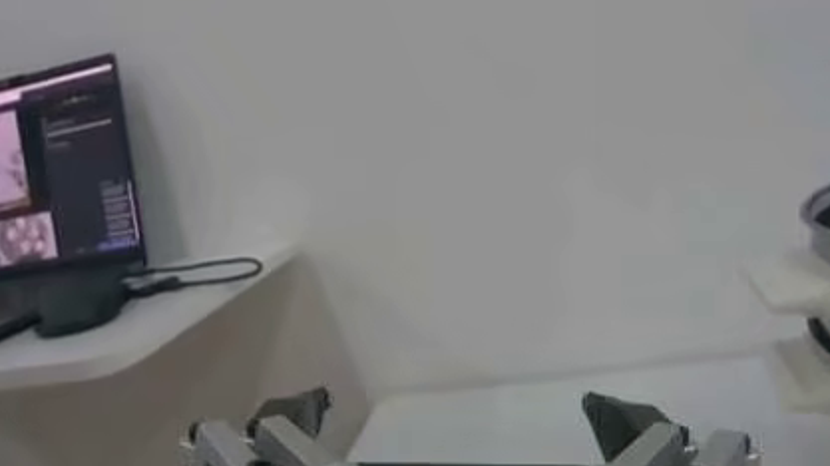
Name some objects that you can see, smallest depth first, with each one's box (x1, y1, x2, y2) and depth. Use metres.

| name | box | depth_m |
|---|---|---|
| black computer mouse | [36, 275, 129, 339] | 0.555 |
| black cable | [127, 257, 265, 299] | 0.633 |

